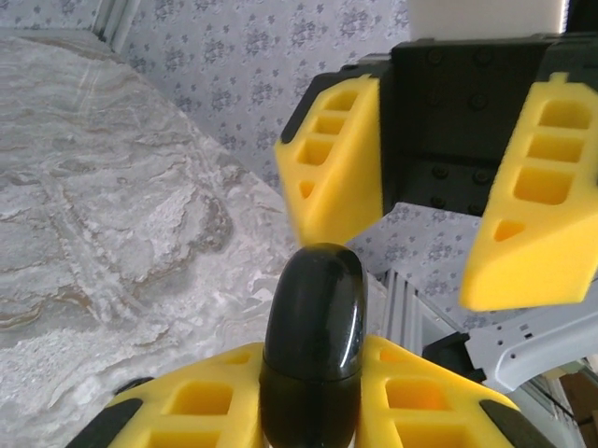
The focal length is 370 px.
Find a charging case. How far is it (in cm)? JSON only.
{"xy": [312, 322], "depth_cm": 6.8}
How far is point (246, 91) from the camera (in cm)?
69.3
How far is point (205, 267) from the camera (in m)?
0.460
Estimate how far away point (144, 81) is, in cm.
64.6
